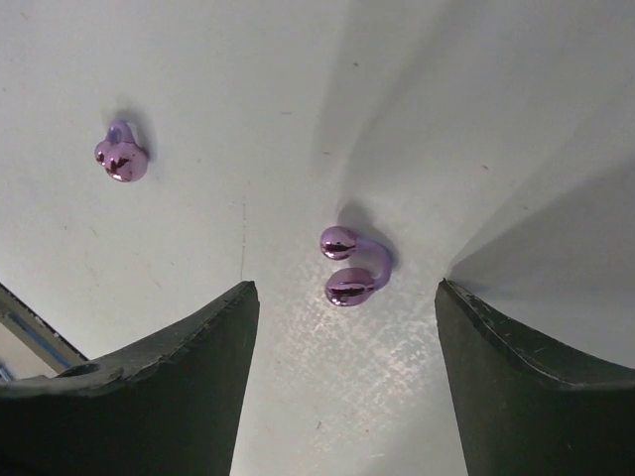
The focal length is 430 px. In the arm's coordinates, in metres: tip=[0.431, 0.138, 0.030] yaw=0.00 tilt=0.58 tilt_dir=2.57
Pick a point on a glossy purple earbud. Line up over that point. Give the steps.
Glossy purple earbud: pixel (118, 154)
Where the gripper would land: (358, 275)
Error right in the picture ≈ -0.119 m
Error up in the picture ≈ 0.025 m
Picture right, in the arm's axes = (cos(yaw), sin(yaw)) = (cos(0.00), sin(0.00)) = (1.000, 0.000)
Picture up, in the arm's axes = (-sin(yaw), cos(yaw)) = (0.000, 1.000)
Move = error right × picture right + error up × picture up = -0.119 × (1.000, 0.000) + 0.025 × (0.000, 1.000) = (-0.119, 0.025) m
New position = tip + move = (0.431, 0.138) + (-0.119, 0.025) = (0.312, 0.163) m
Distance to move = √((-0.119)² + 0.025²) = 0.122 m
Lined up before the move (within 0.02 m)? 0.122 ≥ 0.02, so no
